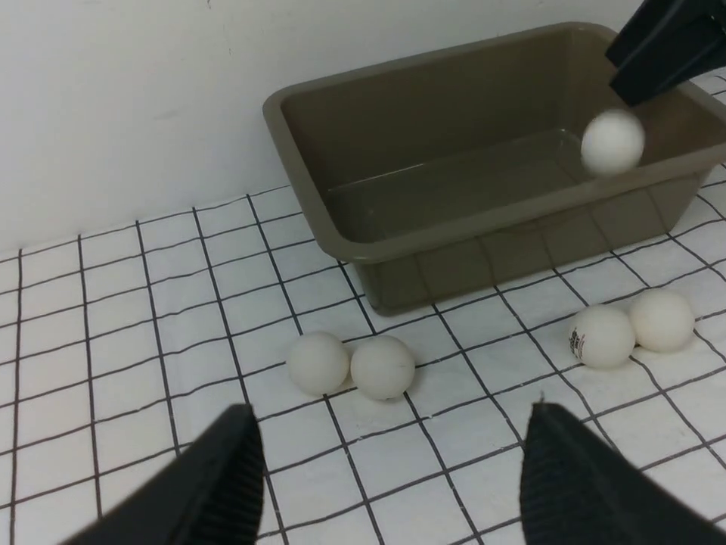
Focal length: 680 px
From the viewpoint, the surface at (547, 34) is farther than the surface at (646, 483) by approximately 49 cm.
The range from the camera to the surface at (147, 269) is 55 cm.
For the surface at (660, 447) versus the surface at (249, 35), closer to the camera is the surface at (660, 447).
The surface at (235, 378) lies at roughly 46 cm from the camera.
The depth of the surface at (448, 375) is 45 cm.
